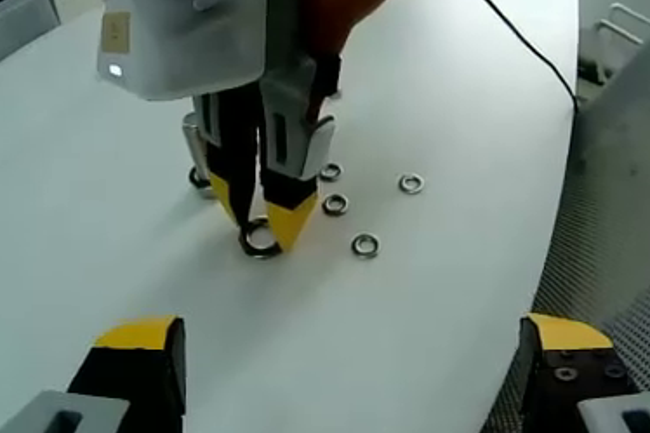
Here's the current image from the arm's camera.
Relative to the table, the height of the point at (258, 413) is 0.0 inches.
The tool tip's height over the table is 3.0 inches.
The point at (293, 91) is 4.5 inches above the table.
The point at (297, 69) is 5.0 inches above the table.
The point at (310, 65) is 5.0 inches above the table.
